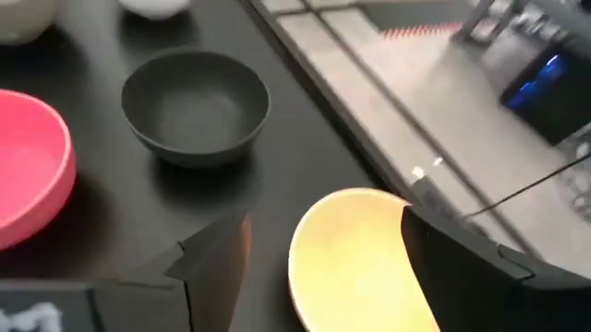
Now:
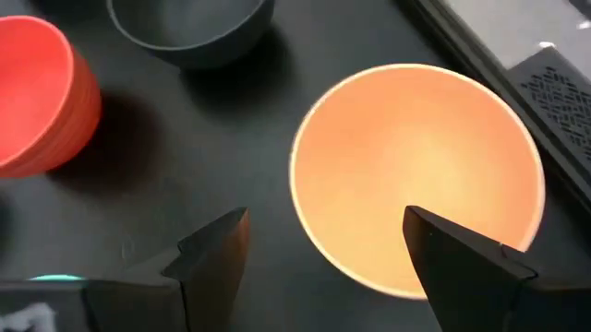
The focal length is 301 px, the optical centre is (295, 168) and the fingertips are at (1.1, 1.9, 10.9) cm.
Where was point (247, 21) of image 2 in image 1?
[239, 146]
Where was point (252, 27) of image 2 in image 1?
[239, 150]
